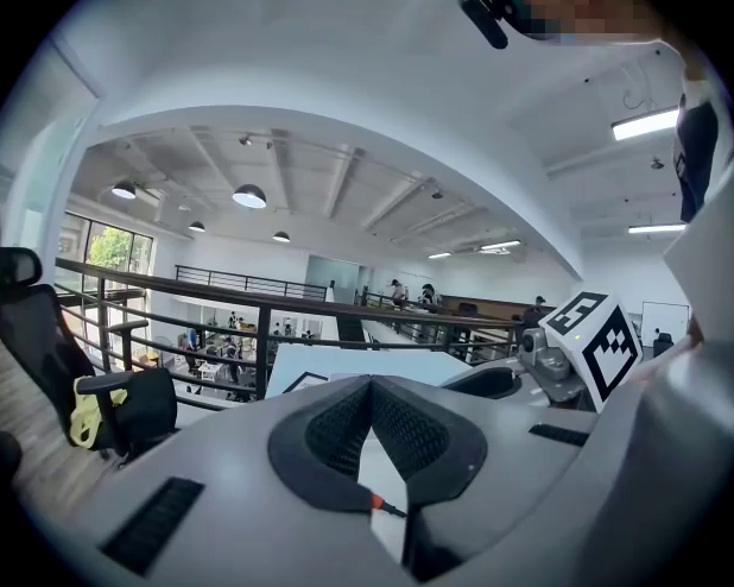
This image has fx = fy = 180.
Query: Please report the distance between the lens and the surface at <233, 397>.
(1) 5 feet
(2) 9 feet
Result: 2
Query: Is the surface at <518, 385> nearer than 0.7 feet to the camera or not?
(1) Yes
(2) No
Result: 1
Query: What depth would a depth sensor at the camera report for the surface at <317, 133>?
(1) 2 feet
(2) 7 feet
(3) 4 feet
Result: 3
